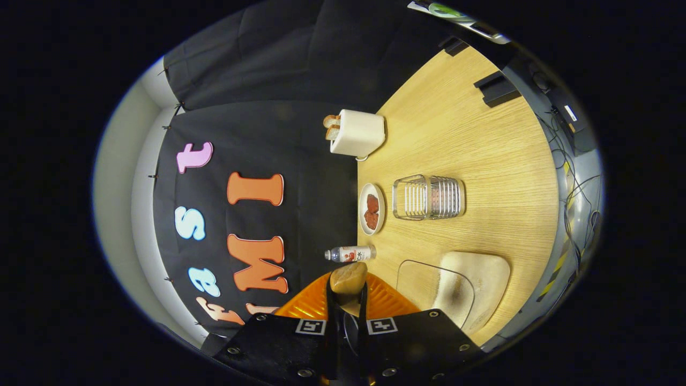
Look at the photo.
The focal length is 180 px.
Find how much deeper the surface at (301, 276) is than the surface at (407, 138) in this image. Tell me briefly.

I'd say 0.328 m.

